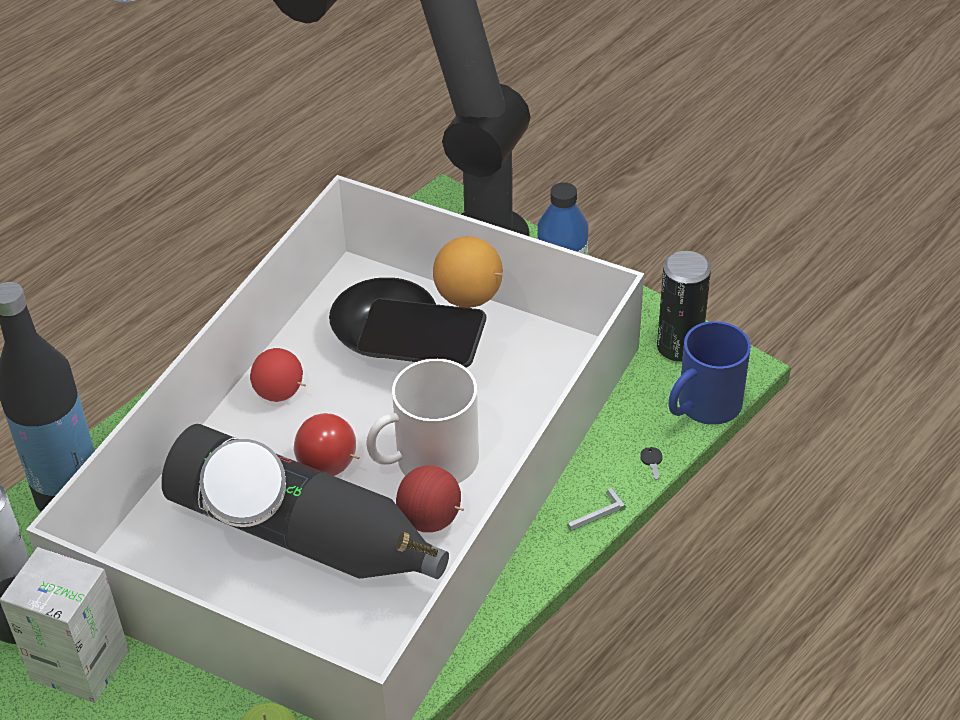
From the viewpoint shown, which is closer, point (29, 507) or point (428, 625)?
point (428, 625)

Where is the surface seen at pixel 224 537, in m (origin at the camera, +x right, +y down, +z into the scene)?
(-0.271, 0.188, 1.738)

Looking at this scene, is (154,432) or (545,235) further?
(545,235)

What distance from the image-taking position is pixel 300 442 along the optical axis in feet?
5.758

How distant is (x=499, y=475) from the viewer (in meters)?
1.790

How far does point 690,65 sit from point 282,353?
70.15 inches

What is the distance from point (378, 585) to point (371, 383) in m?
0.287

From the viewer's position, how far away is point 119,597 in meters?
1.606

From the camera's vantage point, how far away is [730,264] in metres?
2.965

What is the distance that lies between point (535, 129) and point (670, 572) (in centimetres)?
110.3

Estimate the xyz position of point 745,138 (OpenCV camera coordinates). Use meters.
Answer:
(0.521, -0.435, 3.216)

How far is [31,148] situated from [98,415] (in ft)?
2.486

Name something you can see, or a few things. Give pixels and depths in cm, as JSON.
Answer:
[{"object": "can", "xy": [242, 482], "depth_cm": 163.4}, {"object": "bolt", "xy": [414, 545], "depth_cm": 163.0}]

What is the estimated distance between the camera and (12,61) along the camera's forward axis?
135.60 inches

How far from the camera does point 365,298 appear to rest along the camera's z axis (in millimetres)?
1963

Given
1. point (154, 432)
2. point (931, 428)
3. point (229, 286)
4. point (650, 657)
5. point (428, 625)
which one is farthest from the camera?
point (229, 286)

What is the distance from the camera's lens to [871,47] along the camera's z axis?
341.8 cm

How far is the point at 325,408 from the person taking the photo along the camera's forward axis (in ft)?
6.117
